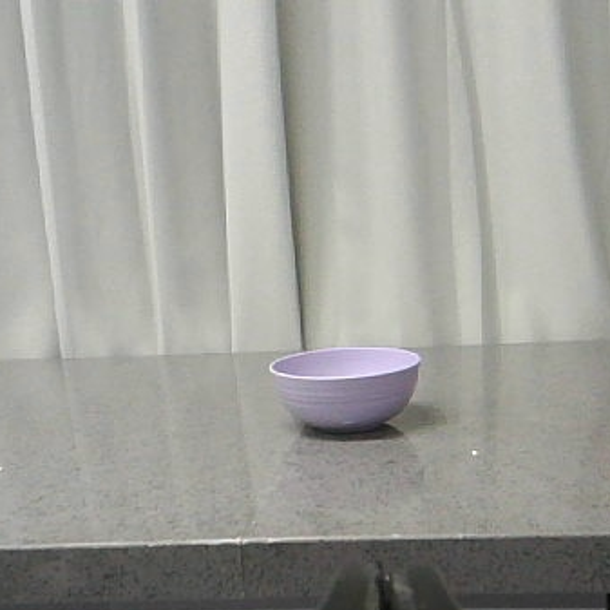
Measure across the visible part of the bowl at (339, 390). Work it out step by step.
Real span ≈ 11.5 cm
Edges: (277, 390), (413, 390)
Span in the image = 413 − 277 = 136 px
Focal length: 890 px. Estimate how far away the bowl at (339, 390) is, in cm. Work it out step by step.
Distance from the camera = focal length × real span / span in the image = 890 × 11.5 / 136 = 75.3 cm
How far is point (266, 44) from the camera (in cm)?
108.3
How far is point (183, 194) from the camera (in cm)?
115.0
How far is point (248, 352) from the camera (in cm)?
118.2
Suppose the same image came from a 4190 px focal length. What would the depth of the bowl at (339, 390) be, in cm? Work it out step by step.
Distance from the camera = focal length × real span / span in the image = 4190 × 11.5 / 136 = 354.3 cm
